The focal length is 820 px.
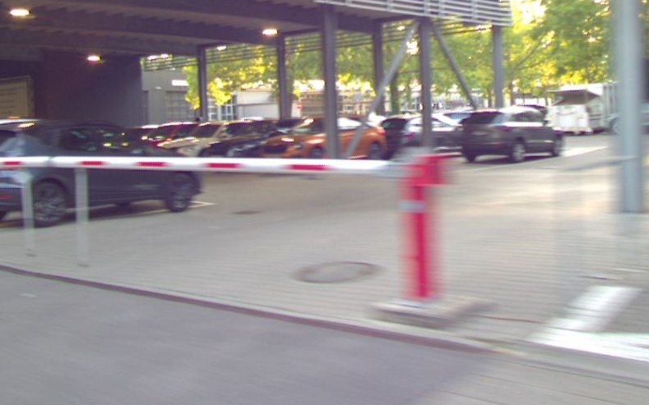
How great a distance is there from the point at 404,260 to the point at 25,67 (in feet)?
115

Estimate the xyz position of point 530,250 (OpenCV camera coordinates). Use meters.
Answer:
(1.90, 0.43, 7.68)

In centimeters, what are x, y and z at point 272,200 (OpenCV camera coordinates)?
(-99, -5, 1569)

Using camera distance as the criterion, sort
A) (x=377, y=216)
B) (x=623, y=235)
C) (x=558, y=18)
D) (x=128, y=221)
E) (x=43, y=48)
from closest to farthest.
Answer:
(x=623, y=235) < (x=377, y=216) < (x=128, y=221) < (x=43, y=48) < (x=558, y=18)

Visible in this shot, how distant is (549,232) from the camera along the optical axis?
27.6 feet

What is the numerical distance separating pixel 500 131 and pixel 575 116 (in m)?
18.7

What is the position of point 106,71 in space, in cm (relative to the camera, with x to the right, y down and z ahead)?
(-1080, -628, 4006)

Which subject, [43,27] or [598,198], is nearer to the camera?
[598,198]

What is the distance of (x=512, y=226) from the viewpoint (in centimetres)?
882

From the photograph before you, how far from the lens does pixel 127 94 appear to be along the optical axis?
41.1m

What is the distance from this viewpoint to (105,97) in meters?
40.2

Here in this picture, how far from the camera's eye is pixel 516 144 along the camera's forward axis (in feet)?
77.9

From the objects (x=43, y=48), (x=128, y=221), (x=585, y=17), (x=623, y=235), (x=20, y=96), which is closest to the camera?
(x=623, y=235)

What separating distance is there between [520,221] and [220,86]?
5679cm

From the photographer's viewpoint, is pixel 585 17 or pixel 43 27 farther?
pixel 585 17

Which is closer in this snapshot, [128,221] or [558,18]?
[128,221]

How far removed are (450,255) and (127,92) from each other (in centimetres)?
3566

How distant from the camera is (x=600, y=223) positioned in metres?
8.68

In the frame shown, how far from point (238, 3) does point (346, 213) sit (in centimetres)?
1522

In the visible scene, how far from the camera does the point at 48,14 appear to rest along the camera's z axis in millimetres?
26545

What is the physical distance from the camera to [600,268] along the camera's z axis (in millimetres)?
6824

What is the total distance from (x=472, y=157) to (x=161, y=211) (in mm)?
13321

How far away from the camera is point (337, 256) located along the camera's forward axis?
26.5ft
